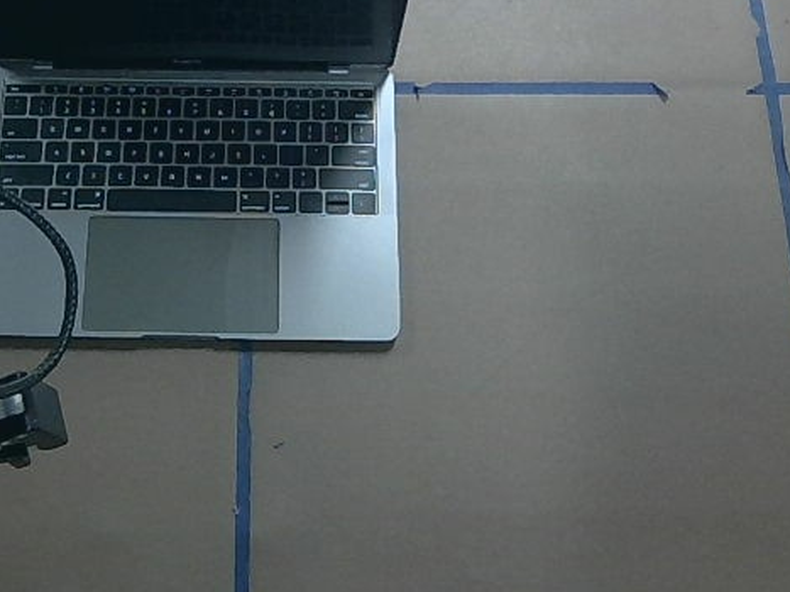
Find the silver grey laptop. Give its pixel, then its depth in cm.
(188, 122), 87.7 cm
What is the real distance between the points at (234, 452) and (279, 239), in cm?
15.6
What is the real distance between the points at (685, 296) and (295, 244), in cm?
28.1
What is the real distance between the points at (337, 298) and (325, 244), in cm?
4.2
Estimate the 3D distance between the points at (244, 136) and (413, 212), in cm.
13.6
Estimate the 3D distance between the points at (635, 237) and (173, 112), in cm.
35.1
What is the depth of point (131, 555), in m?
0.778
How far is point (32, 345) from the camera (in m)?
0.825
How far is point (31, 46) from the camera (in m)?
0.896
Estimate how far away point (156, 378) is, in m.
0.819
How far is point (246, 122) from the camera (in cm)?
87.6
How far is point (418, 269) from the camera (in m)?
0.852
